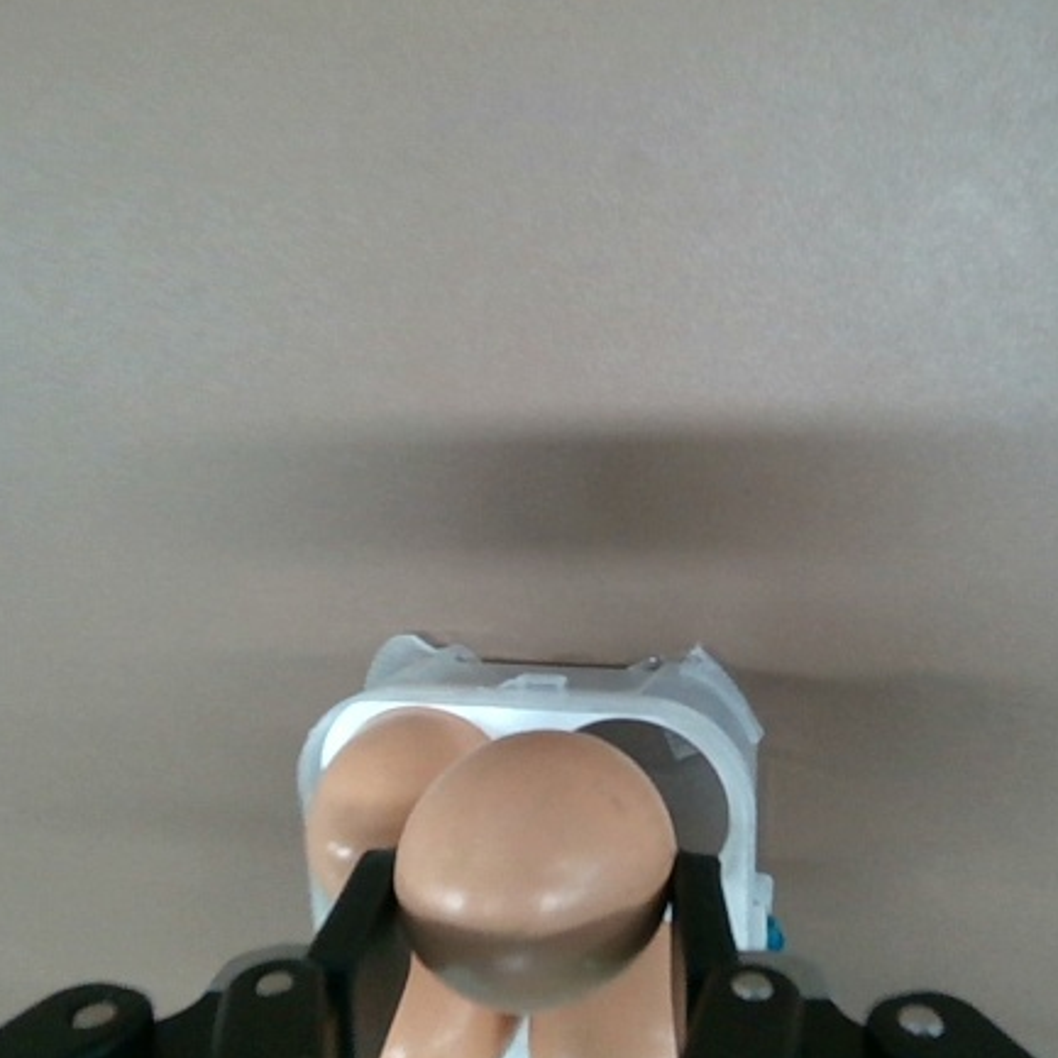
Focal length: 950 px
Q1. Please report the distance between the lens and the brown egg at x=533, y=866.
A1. 14cm

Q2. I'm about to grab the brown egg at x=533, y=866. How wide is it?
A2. 4cm

